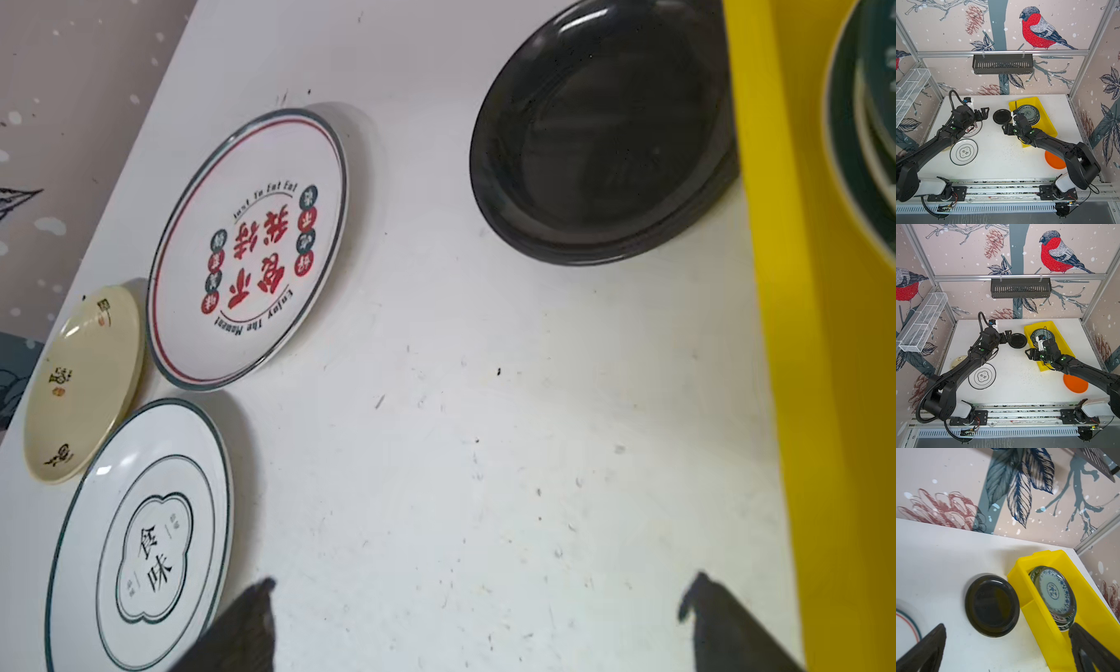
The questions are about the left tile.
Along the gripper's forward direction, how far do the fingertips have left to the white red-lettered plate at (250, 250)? 320 mm
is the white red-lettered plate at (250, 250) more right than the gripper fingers no
